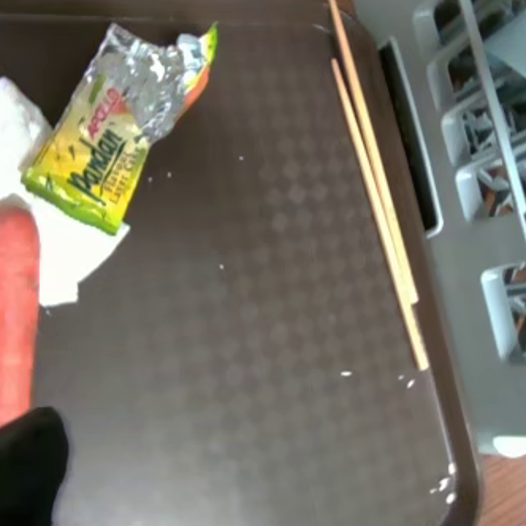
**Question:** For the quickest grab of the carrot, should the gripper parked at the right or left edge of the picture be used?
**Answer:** Left.

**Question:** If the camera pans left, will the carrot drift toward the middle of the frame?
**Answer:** Yes.

